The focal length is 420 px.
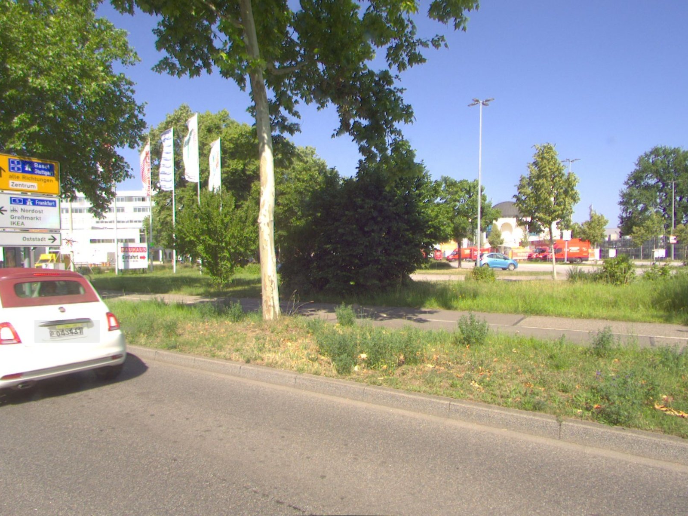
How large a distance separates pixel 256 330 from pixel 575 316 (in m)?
7.96

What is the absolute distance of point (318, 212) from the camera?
50.9 ft

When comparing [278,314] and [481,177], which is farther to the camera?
[481,177]

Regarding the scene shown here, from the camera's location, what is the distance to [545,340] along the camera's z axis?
7350mm

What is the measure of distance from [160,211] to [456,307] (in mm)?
53721

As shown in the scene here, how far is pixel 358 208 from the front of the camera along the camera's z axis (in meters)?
14.3

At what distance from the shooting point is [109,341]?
5127mm

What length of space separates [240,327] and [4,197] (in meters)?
10.7

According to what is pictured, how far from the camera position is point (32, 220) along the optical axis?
14.4 metres

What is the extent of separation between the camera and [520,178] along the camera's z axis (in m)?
20.0

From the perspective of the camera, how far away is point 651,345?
6.66 meters

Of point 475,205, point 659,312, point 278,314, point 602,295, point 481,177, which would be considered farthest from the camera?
point 475,205

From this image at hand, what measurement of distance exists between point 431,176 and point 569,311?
706 centimetres

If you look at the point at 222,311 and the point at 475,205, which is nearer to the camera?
the point at 222,311

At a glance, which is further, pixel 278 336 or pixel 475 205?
pixel 475 205

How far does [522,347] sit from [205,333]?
19.1 feet

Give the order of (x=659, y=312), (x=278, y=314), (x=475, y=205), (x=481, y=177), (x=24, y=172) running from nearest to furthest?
(x=278, y=314) → (x=659, y=312) → (x=24, y=172) → (x=481, y=177) → (x=475, y=205)

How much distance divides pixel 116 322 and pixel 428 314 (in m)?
8.15

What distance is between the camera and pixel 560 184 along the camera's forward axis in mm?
18665

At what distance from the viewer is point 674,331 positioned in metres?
8.67

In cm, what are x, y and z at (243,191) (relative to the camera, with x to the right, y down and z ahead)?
(-1333, -847, 5599)

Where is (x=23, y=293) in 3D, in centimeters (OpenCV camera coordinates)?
(-364, 39, 477)

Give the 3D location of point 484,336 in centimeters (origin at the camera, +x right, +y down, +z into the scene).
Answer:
(231, 124, 690)
